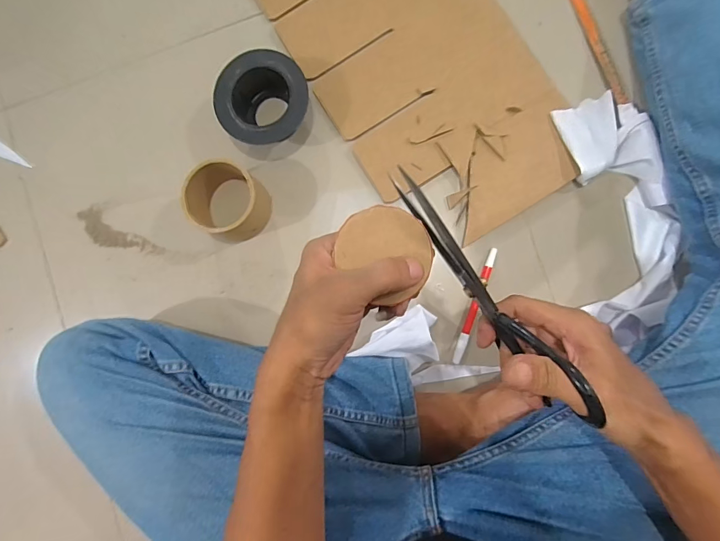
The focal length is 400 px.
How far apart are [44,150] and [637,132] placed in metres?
0.738

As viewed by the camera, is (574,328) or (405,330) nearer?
(574,328)

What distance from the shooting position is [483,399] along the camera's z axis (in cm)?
43.6

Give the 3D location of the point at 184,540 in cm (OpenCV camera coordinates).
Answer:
(-16.0, 24.6, 36.3)

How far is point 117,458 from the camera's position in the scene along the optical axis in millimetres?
371

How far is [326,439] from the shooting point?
42.1 cm

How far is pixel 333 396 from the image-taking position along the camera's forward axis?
434mm

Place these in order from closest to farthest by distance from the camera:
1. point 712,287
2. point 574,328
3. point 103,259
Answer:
1. point 574,328
2. point 712,287
3. point 103,259

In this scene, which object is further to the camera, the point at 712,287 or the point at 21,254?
the point at 21,254

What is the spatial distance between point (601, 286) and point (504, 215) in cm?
14.0

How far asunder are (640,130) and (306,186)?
1.290 ft

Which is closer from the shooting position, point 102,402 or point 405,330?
point 102,402

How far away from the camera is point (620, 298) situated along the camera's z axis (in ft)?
1.509

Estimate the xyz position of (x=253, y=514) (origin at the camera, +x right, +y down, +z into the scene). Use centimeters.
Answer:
(-7.2, 16.5, 27.0)

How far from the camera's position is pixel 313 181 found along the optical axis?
505 millimetres

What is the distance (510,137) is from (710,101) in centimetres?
18.4

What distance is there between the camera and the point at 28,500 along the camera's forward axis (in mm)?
497

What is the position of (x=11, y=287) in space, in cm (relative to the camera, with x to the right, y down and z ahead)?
(-46.5, 2.3, 53.2)

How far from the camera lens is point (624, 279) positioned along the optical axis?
467mm

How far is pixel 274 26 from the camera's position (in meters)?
0.519

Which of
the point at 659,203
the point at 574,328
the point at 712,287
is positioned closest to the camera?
the point at 574,328

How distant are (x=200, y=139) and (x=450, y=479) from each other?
47.7 centimetres

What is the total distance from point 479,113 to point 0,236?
642 mm
